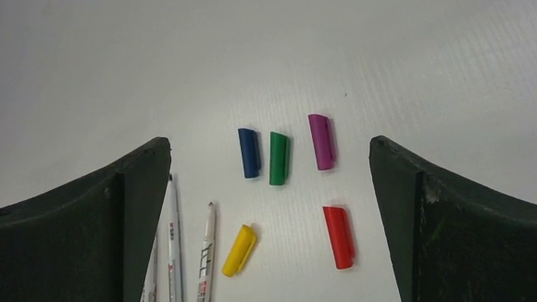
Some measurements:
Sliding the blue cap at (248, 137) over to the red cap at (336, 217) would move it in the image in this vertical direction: down.
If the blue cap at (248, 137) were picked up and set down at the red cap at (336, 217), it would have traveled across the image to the right.
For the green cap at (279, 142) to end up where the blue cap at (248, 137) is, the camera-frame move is 1 inch to the left, 0 inches up and 1 inch forward.
